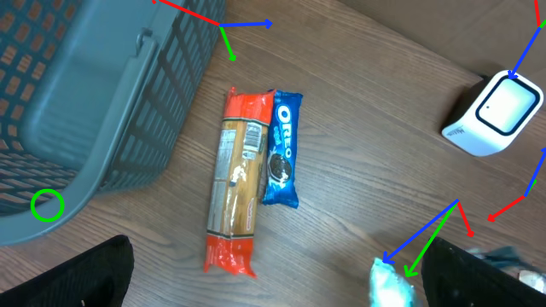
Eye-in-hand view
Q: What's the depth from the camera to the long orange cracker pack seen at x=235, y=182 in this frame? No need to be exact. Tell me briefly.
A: About 42 cm from the camera.
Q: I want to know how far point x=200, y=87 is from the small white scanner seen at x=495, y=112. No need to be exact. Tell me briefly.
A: ~50 cm
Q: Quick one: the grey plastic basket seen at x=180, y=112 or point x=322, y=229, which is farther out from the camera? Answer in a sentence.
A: Point x=322, y=229 sits farther back.
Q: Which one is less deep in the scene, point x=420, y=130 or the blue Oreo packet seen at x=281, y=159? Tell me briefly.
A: the blue Oreo packet seen at x=281, y=159
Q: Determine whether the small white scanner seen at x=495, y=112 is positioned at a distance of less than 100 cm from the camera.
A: Yes
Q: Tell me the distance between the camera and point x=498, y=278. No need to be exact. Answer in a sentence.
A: I'd estimate 6 cm.
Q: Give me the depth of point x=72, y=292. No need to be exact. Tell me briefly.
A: 6 cm.
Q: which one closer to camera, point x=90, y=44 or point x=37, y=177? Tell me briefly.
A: point x=37, y=177
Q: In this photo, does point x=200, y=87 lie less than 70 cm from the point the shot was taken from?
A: Yes
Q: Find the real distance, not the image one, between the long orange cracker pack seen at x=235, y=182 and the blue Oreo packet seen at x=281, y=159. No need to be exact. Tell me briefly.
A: roughly 8 cm
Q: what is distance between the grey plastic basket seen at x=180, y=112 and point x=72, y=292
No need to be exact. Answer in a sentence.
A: My estimate is 35 cm.
